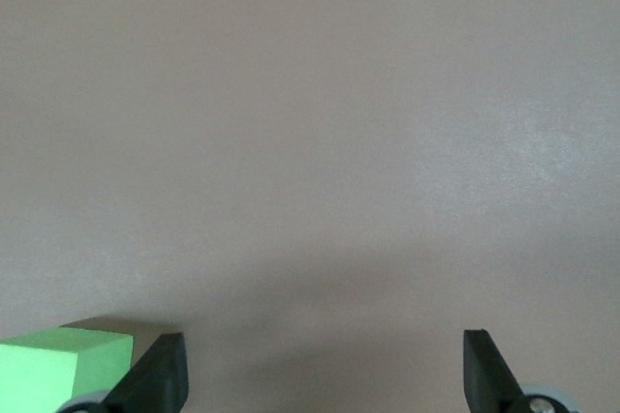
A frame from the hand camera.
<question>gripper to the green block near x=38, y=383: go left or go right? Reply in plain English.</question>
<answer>I'd say left.</answer>
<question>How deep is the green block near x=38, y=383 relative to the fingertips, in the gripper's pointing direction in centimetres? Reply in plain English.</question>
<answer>Roughly 10.4 centimeters.</answer>
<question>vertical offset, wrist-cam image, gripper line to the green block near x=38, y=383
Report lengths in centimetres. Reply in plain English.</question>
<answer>Should be 8.0 centimeters down.</answer>
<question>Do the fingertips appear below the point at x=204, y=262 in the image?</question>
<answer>Yes.</answer>
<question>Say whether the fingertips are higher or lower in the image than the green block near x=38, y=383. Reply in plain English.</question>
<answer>The fingertips are higher in the image.</answer>
